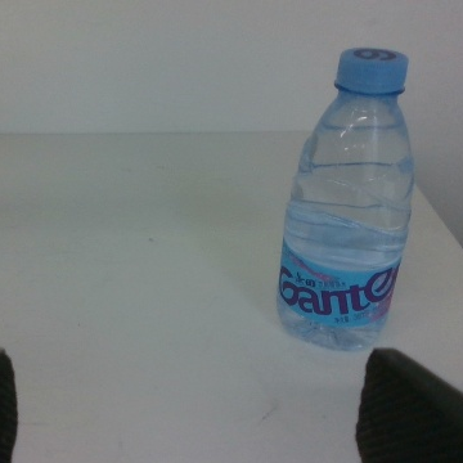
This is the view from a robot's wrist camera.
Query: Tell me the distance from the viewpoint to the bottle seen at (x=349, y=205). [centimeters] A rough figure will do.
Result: 29 cm
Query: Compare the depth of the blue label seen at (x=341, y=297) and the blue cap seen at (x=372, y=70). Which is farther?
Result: The blue label
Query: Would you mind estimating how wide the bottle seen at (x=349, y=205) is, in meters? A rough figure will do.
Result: 0.06 m
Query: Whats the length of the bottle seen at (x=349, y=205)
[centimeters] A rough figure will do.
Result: 17 cm
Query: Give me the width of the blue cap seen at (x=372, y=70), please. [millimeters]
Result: 30 mm
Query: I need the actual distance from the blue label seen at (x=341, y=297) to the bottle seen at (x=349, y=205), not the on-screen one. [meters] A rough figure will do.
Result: 0.05 m
